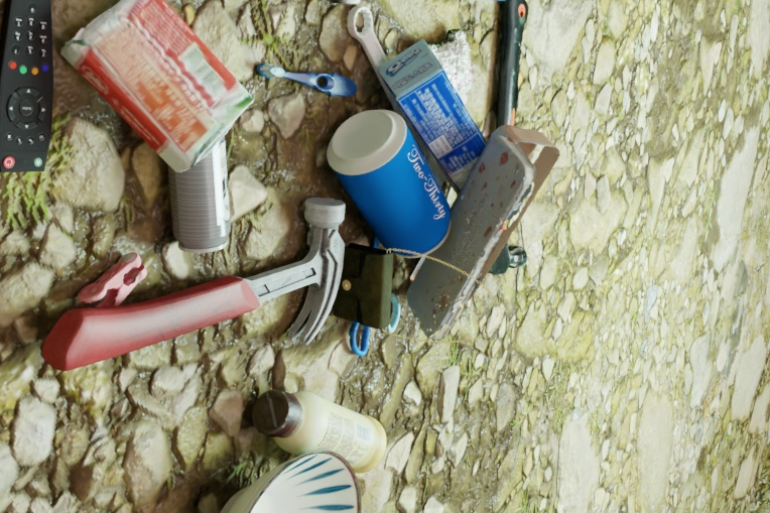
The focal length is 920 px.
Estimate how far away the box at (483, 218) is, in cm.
94.3
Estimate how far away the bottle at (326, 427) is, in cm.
86.2
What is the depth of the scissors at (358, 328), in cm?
94.6
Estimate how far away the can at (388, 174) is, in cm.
88.2
